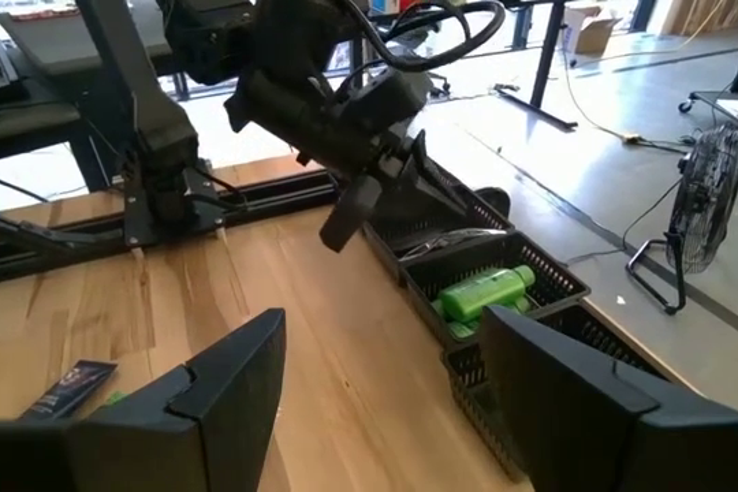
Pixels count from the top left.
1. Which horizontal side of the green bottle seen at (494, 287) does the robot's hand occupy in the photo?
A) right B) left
B)
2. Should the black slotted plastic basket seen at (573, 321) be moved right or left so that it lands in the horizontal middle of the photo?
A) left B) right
A)
